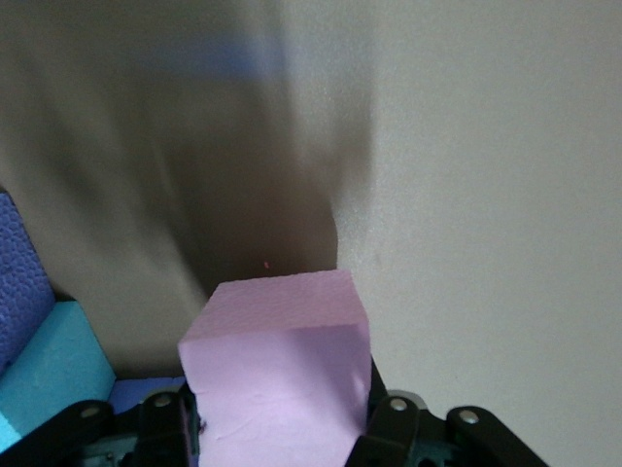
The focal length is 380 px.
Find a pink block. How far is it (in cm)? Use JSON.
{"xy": [275, 354], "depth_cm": 11.4}
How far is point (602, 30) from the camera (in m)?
0.143
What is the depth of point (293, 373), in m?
0.115
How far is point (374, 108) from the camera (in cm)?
15.0
